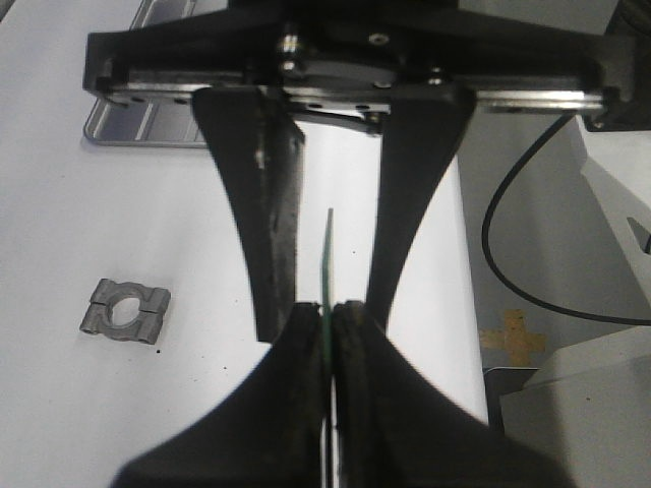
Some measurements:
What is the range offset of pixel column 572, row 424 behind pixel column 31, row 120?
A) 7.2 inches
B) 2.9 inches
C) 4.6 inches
A)
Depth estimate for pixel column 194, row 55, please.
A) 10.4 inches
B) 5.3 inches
B)
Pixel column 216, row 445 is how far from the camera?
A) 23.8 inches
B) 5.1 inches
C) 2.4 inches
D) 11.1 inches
C)
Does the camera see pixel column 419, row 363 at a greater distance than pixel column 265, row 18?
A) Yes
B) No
A)
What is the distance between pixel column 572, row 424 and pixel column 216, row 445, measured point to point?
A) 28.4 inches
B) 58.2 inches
A)
